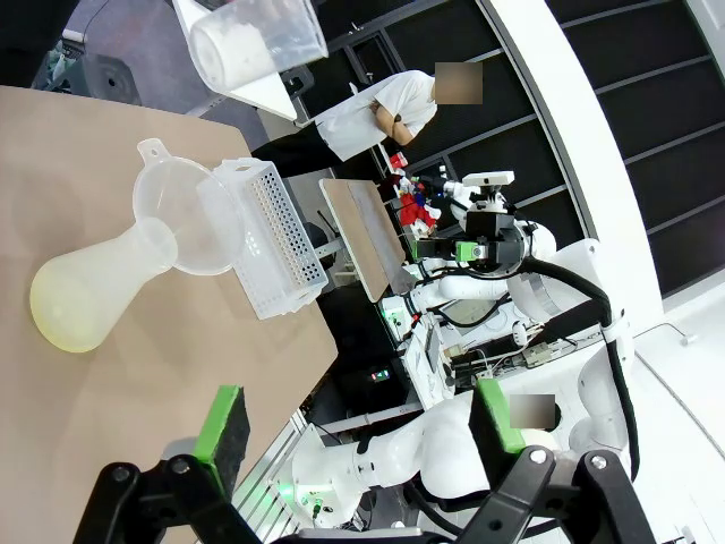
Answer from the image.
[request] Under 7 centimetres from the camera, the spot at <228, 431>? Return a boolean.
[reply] false
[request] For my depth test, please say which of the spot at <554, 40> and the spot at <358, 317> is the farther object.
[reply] the spot at <554, 40>
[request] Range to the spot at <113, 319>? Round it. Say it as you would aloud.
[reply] thirty-five centimetres
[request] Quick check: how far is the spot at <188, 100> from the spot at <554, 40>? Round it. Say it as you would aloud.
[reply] four hundred one centimetres
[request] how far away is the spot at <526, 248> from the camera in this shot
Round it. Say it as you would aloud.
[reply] fifty-nine centimetres
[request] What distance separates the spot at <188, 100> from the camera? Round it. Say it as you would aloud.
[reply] two hundred fifty centimetres
